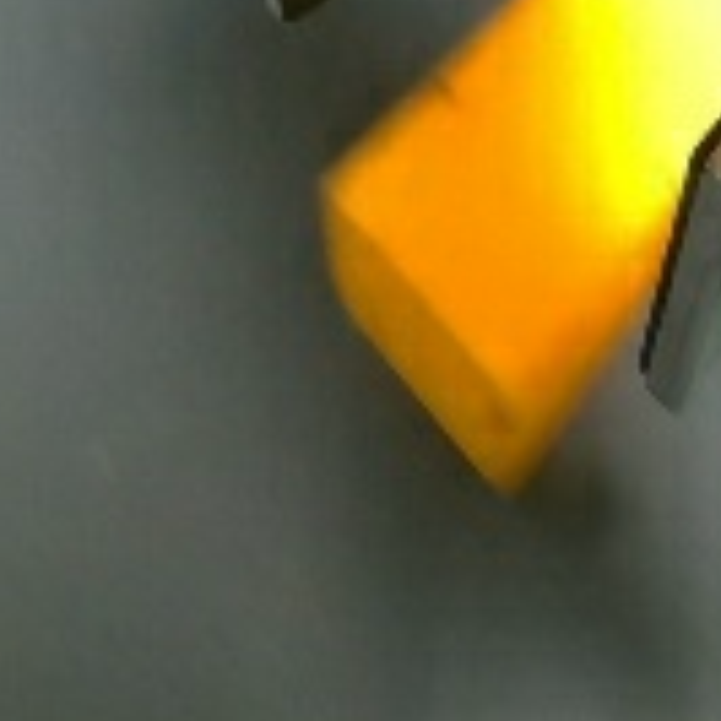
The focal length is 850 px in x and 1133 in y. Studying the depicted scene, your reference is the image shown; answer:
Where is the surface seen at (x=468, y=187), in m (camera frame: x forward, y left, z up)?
(0.161, -0.021, 0.025)

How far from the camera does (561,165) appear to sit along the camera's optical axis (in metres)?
0.161

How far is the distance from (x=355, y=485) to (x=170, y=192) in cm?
7.2

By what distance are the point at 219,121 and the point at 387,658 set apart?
0.353ft

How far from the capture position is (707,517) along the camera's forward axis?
0.167m

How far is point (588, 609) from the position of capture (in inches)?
6.37

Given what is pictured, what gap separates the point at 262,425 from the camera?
18.1 cm

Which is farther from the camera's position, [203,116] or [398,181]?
[203,116]

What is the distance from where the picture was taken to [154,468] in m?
0.179

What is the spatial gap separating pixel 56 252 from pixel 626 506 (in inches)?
5.27

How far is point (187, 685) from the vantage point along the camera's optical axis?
163mm

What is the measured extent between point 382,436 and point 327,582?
2.5 cm

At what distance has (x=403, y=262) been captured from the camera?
6.10 inches

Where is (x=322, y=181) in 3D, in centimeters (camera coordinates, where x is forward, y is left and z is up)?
(20.3, 0.9, 3.2)

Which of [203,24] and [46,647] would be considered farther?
[203,24]

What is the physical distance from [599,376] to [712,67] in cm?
5.4

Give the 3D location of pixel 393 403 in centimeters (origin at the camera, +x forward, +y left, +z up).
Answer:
(18.1, -0.7, -0.7)

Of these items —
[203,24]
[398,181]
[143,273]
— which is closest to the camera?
[398,181]

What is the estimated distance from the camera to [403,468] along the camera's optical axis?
0.575 ft

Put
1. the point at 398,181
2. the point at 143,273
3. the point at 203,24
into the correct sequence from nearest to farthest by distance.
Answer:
the point at 398,181 → the point at 143,273 → the point at 203,24

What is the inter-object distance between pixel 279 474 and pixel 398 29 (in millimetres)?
97

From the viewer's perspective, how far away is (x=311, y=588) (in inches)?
6.59
